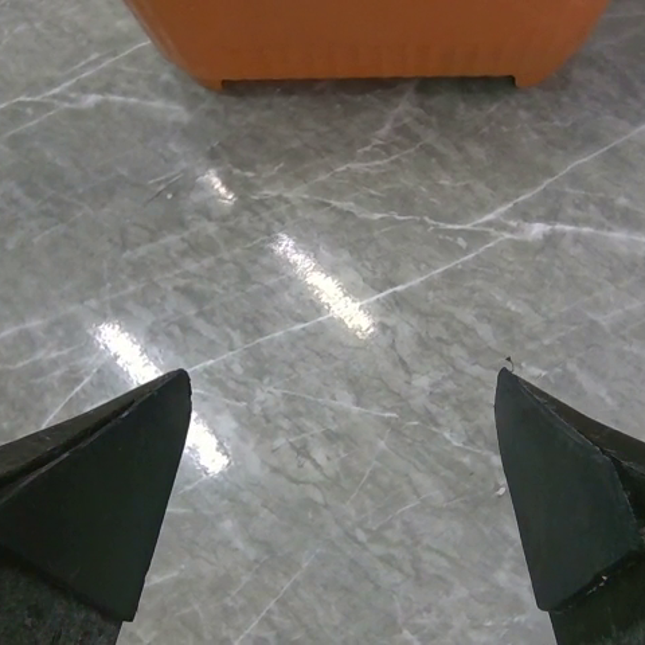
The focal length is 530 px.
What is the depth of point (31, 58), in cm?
46.3
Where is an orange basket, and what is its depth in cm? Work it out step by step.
Pixel: (221, 40)
Edge pixels: (157, 45), (581, 45)
Span in pixels = 581 - 157 = 424 px
Physical span ~ 29.6 cm
Distance = focal length * physical span / span in pixels = 530 * 29.6 / 424 = 37.0 cm
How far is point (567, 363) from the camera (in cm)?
36.1
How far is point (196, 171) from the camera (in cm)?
42.1
